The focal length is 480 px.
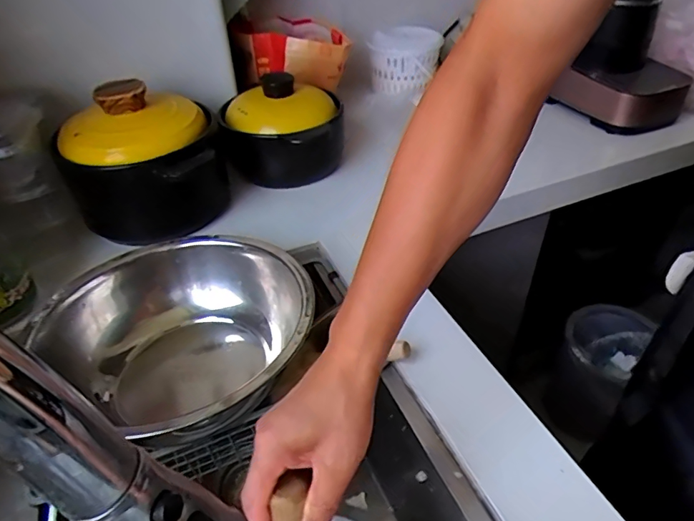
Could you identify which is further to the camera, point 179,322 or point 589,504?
point 179,322

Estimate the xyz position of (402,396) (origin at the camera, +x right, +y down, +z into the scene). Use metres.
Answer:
(0.061, 0.149, 0.533)

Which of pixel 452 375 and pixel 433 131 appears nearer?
pixel 433 131

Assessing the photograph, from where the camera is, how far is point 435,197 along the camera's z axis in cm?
34.3

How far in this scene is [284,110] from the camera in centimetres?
82.2

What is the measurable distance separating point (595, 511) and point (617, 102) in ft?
2.611

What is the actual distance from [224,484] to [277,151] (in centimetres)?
51.4

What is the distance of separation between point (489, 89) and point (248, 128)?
0.534 meters

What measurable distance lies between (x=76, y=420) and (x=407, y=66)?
1.089 metres

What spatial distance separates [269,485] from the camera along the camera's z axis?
33.2 cm

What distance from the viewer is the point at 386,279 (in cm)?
33.9

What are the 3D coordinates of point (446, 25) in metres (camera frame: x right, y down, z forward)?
(0.272, -0.646, 1.333)

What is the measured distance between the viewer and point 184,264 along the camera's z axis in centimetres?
60.4

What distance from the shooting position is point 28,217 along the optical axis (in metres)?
0.618

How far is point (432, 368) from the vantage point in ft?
1.760

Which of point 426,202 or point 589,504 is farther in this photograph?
point 589,504

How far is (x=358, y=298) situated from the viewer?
0.354 metres

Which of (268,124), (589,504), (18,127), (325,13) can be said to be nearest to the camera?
(589,504)

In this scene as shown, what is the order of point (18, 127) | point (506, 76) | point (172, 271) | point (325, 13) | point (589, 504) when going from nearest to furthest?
point (506, 76) → point (589, 504) → point (172, 271) → point (18, 127) → point (325, 13)

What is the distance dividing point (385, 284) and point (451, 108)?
5.20 inches

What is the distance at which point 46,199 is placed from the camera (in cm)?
60.5

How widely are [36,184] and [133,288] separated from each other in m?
0.195

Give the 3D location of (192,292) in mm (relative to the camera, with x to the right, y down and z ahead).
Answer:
(-195, 40, 614)
